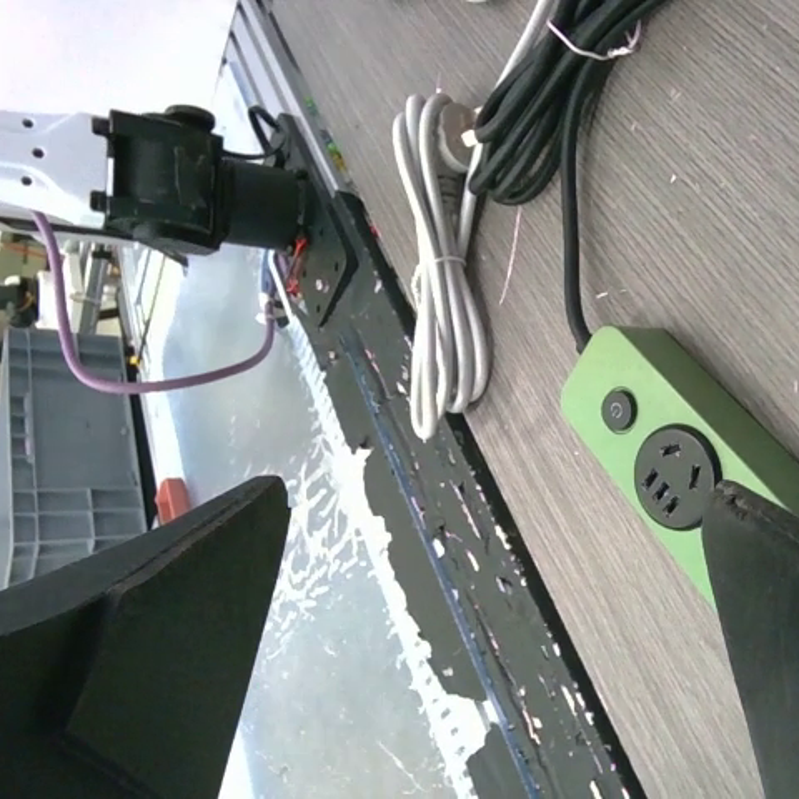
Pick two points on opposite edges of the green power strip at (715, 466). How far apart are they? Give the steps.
Actual size ≈ 5.2 cm
Endpoints: (652, 530), (758, 424)
Size in the image = sqrt((758 - 652)^2 + (530 - 424)^2) = 150 px
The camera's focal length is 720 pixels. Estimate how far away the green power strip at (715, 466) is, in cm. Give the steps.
Distance from the camera = focal length * actual size / size in the image = 720 * 5.2 / 150 = 25.0 cm
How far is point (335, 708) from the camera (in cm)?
51.6
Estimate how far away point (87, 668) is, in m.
0.08
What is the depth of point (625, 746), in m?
0.30
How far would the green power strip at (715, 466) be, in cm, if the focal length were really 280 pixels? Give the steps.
Distance from the camera = focal length * actual size / size in the image = 280 * 5.2 / 150 = 9.7 cm
